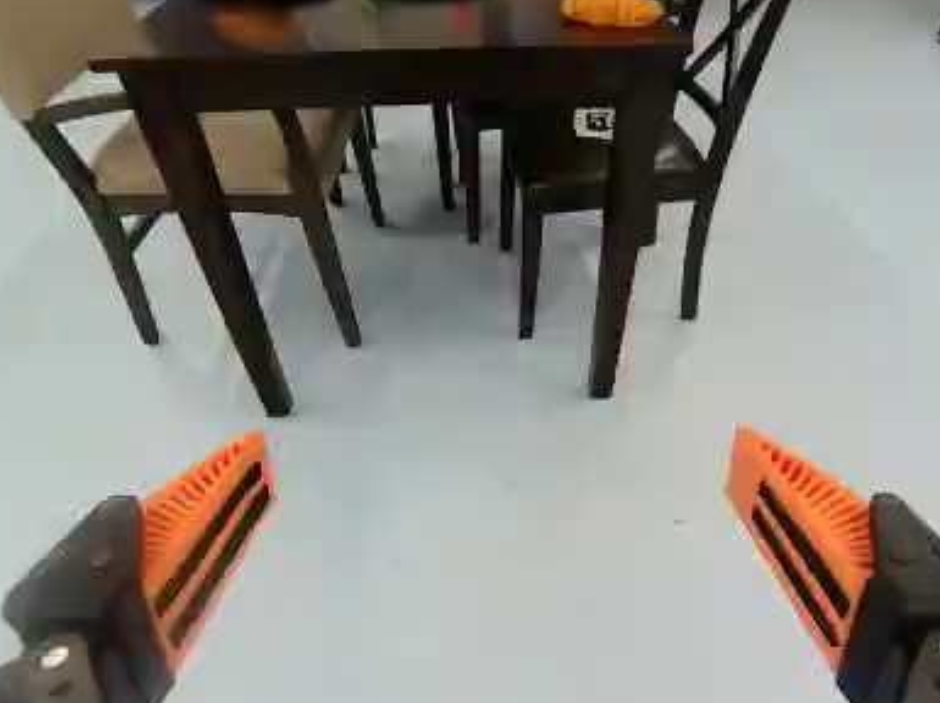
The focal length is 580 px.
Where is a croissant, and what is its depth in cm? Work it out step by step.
Position in the image: (606, 6)
Opposite edges: (562, 4), (658, 4)
Span in the image = 658 - 562 = 96 px
Actual span ≈ 12.9 cm
Distance from the camera = focal length · actual span / span in the image = 580 · 12.9 / 96 = 77.9 cm
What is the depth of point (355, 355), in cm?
129.8
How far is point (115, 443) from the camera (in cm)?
112.9
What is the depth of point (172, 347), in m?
1.326
